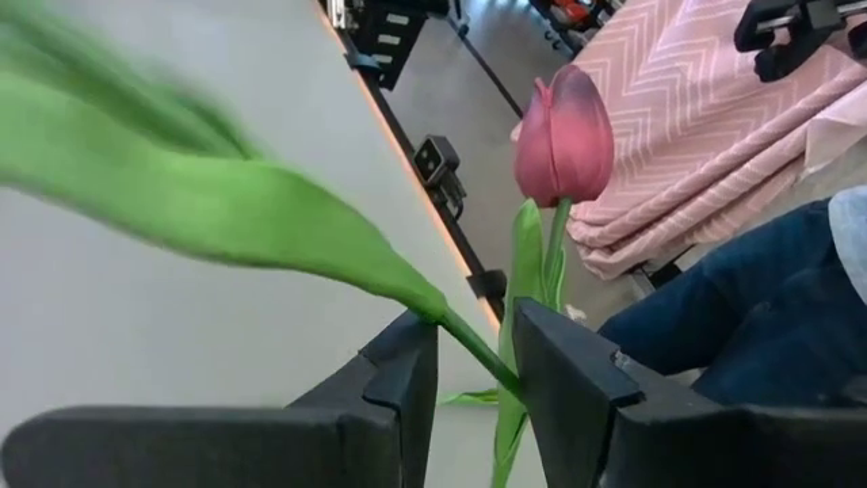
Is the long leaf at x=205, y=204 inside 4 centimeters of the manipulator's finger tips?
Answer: no
